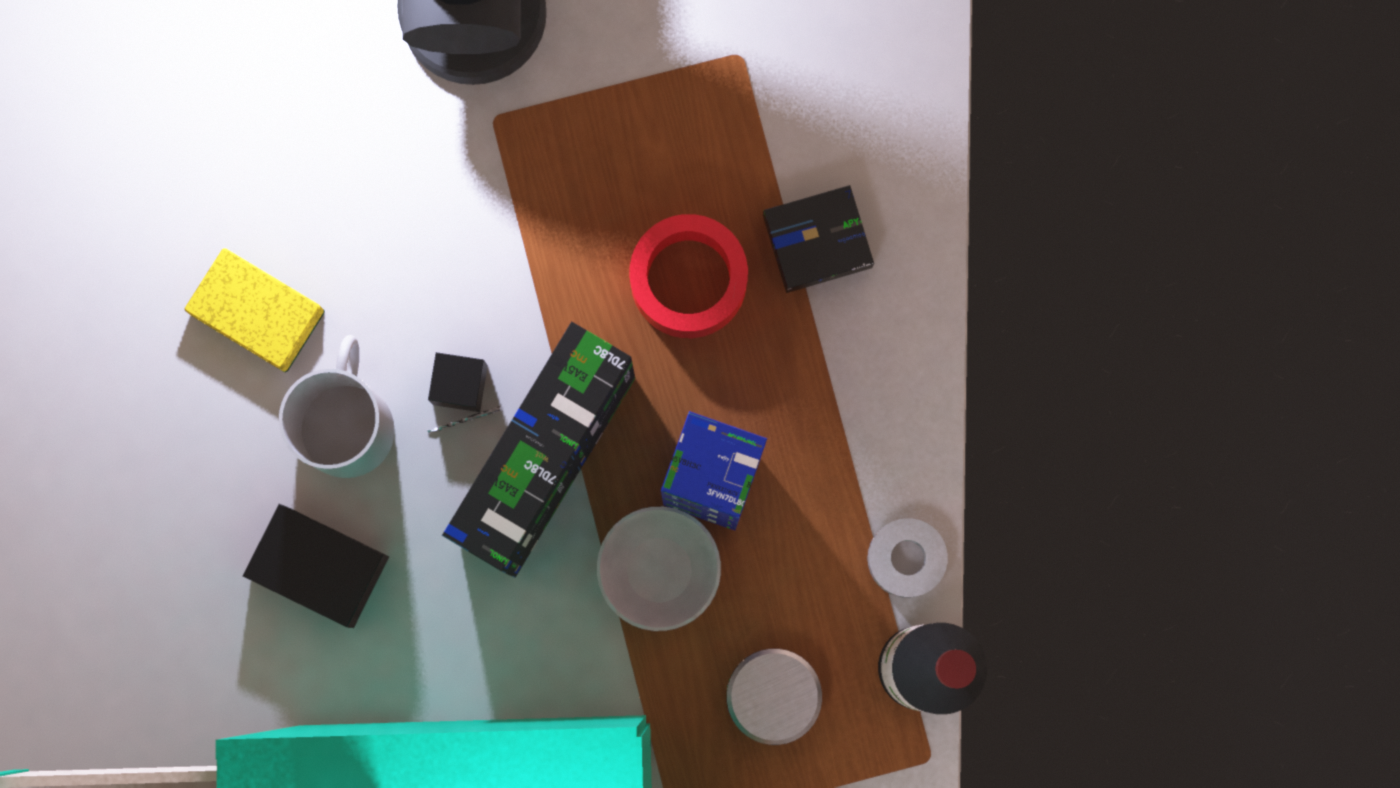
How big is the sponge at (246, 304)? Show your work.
Physical size ≈ 11.1 cm
Endpoints: (203, 278), (306, 341)
Size in pixels = √((306 - 203)² + (341 - 278)²) = 121 px
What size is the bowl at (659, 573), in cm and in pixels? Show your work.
Physical size ≈ 11.0 cm
Endpoints: (659, 507), (659, 630)
Size in pixels = 630 - 507 = 123 px
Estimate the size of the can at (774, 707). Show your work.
Physical size ≈ 8.4 cm
Endpoints: (774, 649), (774, 744)
Size in pixels = 744 - 649 = 95 px
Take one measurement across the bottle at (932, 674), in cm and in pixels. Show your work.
Physical size ≈ 7.3 cm
Endpoints: (932, 623), (932, 713)
Size in pixels = 713 - 623 = 90 px
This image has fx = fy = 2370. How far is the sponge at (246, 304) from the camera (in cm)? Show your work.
Distance = focal length · physical size / size in pixels = 2370 · 11.1 / 121 = 217.4 cm
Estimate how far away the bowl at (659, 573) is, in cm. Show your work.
Distance = focal length · physical size / size in pixels = 2370 · 11.0 / 123 = 212.0 cm
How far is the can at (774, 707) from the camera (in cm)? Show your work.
Distance = focal length · physical size / size in pixels = 2370 · 8.4 / 95 = 209.6 cm
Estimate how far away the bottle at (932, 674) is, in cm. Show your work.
Distance = focal length · physical size / size in pixels = 2370 · 7.3 / 90 = 192.2 cm
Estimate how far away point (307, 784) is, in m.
1.752
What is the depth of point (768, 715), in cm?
210.4
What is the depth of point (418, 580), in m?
2.153
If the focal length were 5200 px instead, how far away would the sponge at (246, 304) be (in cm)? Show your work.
Distance = focal length · physical size / size in pixels = 5200 · 11.1 / 121 = 477.0 cm
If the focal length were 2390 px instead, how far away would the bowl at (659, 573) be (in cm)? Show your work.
Distance = focal length · physical size / size in pixels = 2390 · 11.0 / 123 = 213.7 cm
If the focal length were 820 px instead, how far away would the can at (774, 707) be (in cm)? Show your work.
Distance = focal length · physical size / size in pixels = 820 · 8.4 / 95 = 72.5 cm
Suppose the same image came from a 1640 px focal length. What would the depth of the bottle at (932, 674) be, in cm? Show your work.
Distance = focal length · physical size / size in pixels = 1640 · 7.3 / 90 = 133.0 cm
